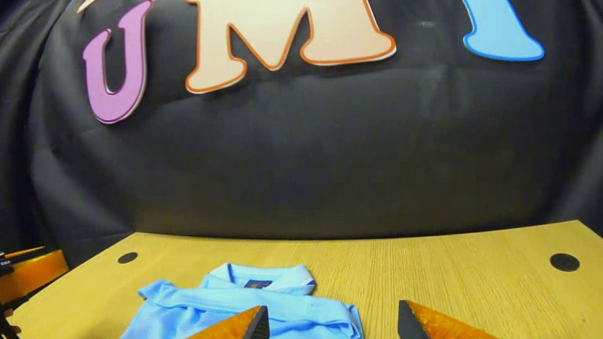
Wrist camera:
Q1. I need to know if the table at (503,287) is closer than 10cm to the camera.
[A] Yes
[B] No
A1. [B] No

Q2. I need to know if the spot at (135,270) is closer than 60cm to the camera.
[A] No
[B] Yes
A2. [B] Yes

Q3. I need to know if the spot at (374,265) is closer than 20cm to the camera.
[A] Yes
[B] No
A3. [B] No

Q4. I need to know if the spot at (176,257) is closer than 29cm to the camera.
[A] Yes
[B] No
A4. [B] No

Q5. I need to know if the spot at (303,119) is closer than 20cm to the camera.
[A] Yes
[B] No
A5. [B] No

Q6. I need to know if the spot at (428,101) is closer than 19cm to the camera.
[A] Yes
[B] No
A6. [B] No

